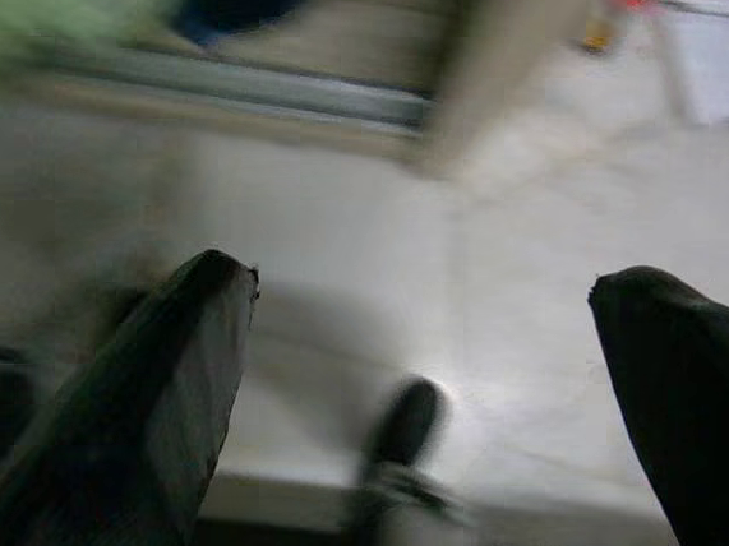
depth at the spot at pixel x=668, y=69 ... 0.66 meters
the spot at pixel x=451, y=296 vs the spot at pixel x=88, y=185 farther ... the spot at pixel x=88, y=185
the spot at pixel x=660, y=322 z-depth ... 0.08 meters
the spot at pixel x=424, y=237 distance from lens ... 0.65 meters
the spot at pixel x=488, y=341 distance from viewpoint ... 0.65 meters
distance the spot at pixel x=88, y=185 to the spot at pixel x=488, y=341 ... 0.64 meters
